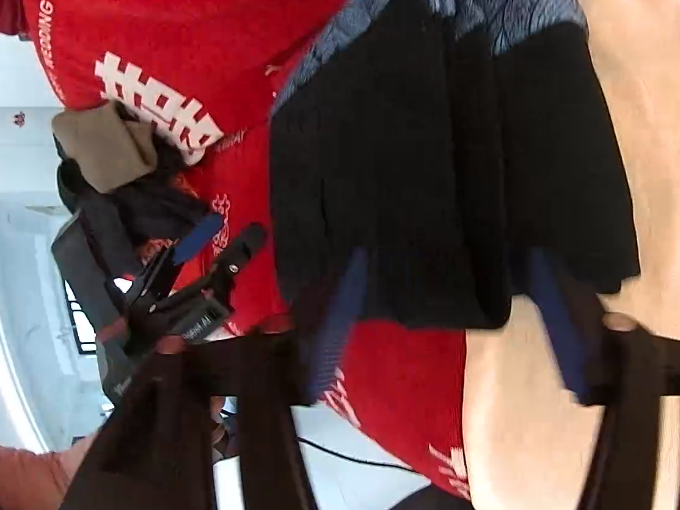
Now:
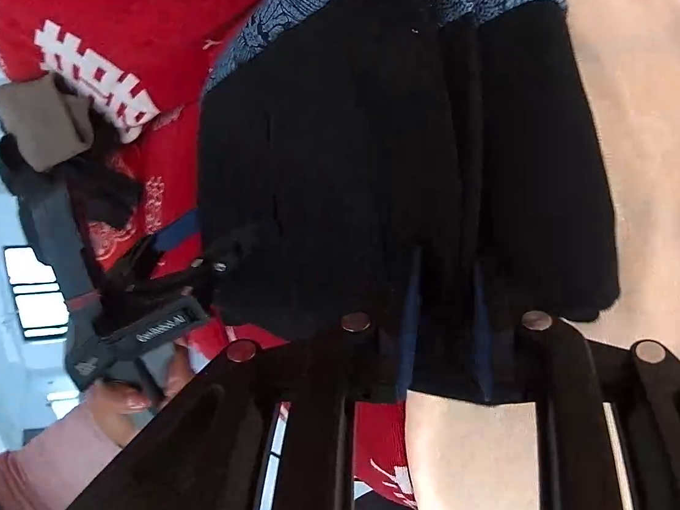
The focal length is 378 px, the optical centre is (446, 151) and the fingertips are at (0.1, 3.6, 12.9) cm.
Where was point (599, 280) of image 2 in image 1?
[620, 260]
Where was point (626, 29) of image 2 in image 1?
[641, 37]
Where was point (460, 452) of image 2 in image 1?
[514, 424]
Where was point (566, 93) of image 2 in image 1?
[583, 97]
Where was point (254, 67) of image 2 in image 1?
[310, 88]
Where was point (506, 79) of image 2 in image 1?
[530, 88]
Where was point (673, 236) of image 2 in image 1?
out of view
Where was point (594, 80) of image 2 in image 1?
[615, 85]
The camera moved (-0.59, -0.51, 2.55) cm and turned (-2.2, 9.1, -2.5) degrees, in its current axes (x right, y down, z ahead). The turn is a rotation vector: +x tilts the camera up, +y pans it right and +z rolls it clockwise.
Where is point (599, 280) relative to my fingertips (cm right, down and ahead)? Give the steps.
In image 1: (620, 260)
Lens distortion: too large to triangulate
Depth ~ 10.9 cm
Right of the camera ~ 4.9 cm
Down from the camera ~ 4.1 cm
Offset = (right, down, depth) - fingertips = (4.9, 4.1, 10.9) - (0.1, 3.6, 12.9) = (4.8, 0.5, -2.0) cm
Would closing now pinch that exact spot? maybe
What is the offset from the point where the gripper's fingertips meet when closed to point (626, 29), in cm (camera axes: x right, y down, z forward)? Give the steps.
In image 1: (641, 37)
Lens distortion: too large to triangulate
Depth ~ 13.1 cm
Right of the camera ~ 7.1 cm
Down from the camera ~ -4.8 cm
Offset = (right, down, depth) - fingertips = (7.1, -4.8, 13.1) - (0.1, 3.6, 12.9) = (7.0, -8.4, 0.2) cm
Would closing now pinch that exact spot? no
